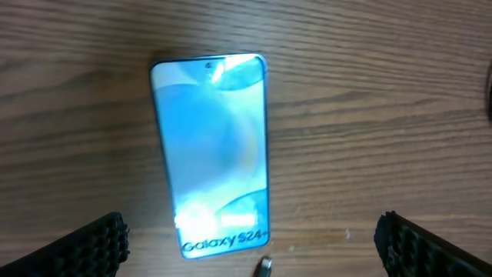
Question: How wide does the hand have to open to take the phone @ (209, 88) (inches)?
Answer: Around 2.9 inches, I'd say.

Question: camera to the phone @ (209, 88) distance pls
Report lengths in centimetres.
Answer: About 16.3 centimetres from the camera.

